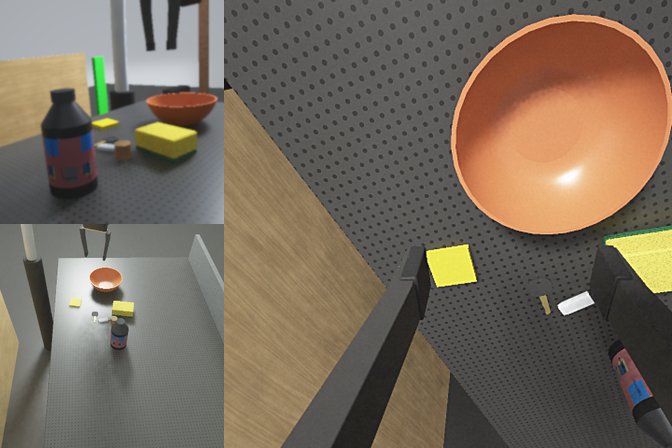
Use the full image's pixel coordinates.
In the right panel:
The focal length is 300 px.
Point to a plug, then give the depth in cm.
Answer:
[577,303], 33.7 cm

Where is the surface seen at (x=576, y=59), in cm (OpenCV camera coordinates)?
(9.1, -11.6, 20.4)

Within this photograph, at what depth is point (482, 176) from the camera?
9.63 inches

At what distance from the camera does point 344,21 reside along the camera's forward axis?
0.731ft

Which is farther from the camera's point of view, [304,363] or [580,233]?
[304,363]

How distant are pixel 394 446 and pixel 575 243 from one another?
78.2 centimetres

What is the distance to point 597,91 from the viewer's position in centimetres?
21.8

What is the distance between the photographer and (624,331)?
0.098m

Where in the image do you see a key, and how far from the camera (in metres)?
(540, 290), 0.339 metres

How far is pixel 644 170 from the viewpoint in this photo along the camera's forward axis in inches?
8.22

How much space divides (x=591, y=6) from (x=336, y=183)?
0.251 meters

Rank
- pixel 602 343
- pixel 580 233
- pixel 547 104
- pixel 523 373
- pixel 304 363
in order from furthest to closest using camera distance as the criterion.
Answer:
pixel 304 363 > pixel 523 373 > pixel 602 343 > pixel 580 233 > pixel 547 104

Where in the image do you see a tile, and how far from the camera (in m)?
(451, 265), 0.324 m

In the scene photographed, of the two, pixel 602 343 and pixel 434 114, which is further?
pixel 602 343

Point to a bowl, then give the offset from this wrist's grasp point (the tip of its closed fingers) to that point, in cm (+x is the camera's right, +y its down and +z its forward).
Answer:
[562,124], offset (6.8, -10.0, 11.2)

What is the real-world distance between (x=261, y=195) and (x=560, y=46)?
0.678m

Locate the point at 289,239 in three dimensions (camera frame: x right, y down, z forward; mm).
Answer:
(-351, 34, 706)

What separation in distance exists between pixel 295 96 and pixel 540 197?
8.65 inches

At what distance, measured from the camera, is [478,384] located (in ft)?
1.493

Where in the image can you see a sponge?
(667, 256)

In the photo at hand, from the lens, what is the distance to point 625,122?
0.711ft

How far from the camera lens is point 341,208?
0.308 meters
